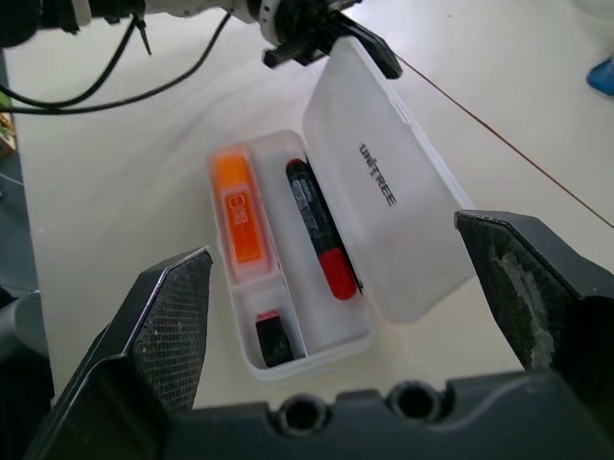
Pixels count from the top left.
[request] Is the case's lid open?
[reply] Yes, it's open.
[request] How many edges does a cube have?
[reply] Twelve edges
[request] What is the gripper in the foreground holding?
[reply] The foreground gripper isn't holding anything; its jaws are open.
[request] What's the depth to the orange highlighter at <239, 215>? A rough figure will do. Write numbers in words.
[reply] twenty-eight centimetres
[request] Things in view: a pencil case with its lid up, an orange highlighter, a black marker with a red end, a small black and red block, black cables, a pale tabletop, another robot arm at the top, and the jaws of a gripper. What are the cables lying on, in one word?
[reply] Tabletop
